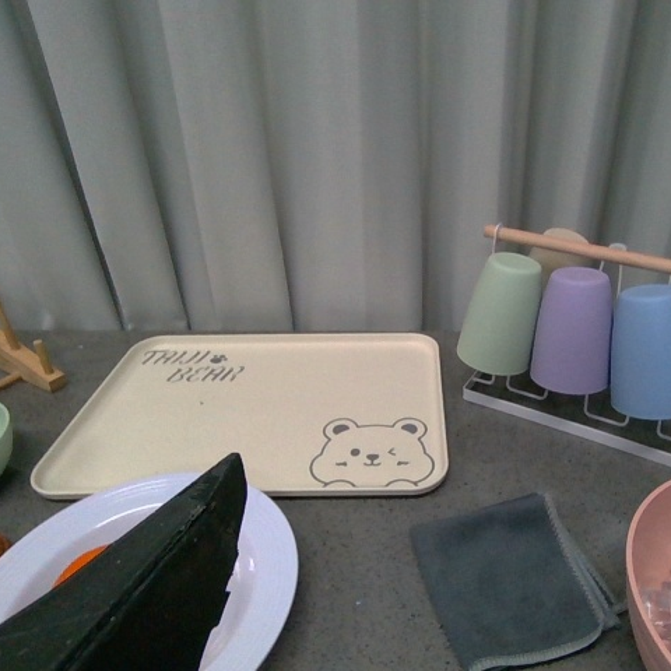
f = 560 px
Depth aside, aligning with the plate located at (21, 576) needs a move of twenty-nine centimetres to the left and twenty-seven centimetres down.
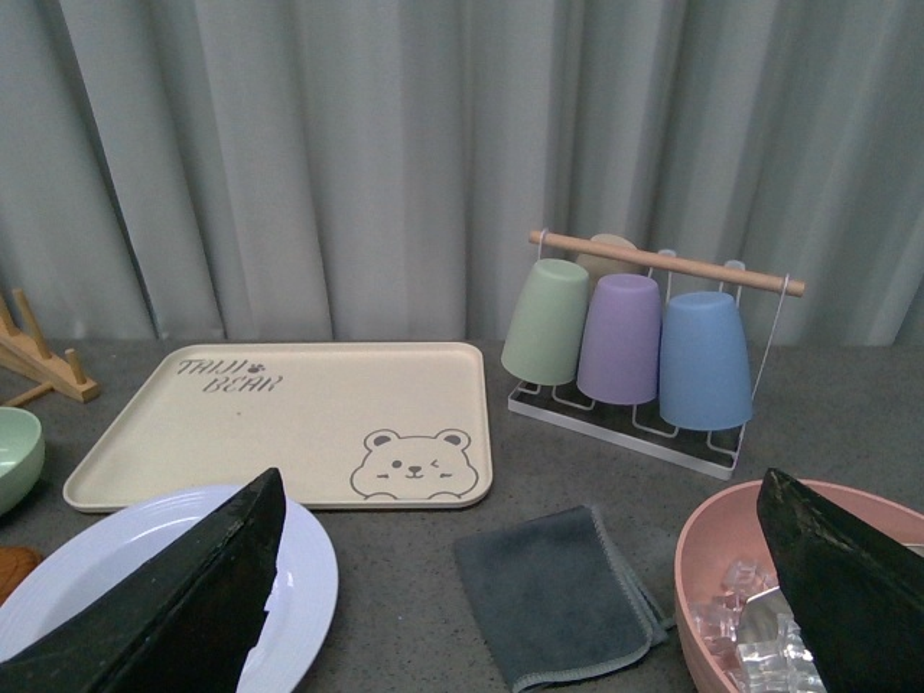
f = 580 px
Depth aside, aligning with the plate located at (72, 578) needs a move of twenty-eight centimetres to the left and twenty-seven centimetres down.
